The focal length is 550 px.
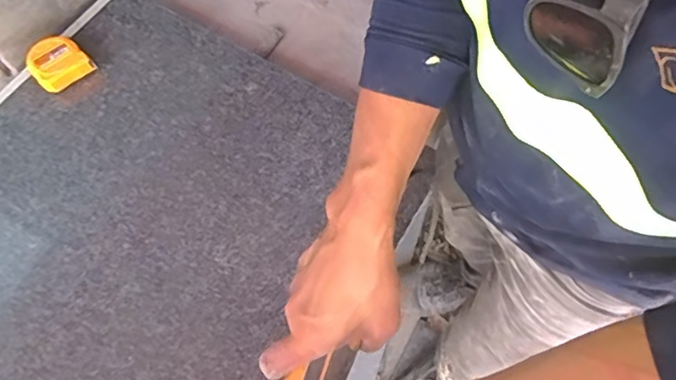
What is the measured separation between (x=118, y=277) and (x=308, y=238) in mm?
195

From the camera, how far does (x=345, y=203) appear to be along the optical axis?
0.413m

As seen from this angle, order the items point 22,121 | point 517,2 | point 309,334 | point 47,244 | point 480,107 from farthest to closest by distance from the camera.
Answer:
point 22,121 → point 47,244 → point 309,334 → point 480,107 → point 517,2

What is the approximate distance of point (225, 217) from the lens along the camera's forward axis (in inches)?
23.93

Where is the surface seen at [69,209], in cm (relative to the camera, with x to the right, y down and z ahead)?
(-28.7, 1.9, 62.6)

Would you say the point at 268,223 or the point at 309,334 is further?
the point at 268,223

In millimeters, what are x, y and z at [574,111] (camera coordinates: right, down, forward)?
(125, -41, 277)

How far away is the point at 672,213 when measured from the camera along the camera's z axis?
25.1 centimetres

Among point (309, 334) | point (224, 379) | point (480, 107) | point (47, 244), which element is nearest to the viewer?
point (480, 107)

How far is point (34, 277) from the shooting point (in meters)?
0.599

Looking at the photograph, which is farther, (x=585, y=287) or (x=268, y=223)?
(x=268, y=223)

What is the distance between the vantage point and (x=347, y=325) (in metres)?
0.426

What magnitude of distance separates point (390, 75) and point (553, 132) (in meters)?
0.129

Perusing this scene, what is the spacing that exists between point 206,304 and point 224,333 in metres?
0.035

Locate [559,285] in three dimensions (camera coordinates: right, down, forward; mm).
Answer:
(218, 93, 528)

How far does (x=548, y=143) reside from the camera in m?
0.312

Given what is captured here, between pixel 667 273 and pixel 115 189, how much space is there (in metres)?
0.546

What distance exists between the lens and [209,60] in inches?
27.05

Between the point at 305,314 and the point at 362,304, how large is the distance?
0.047m

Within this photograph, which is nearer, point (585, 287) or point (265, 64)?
point (585, 287)

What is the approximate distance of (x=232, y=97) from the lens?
0.665 metres

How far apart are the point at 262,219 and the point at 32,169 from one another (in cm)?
26.9

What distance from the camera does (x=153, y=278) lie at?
58.7cm
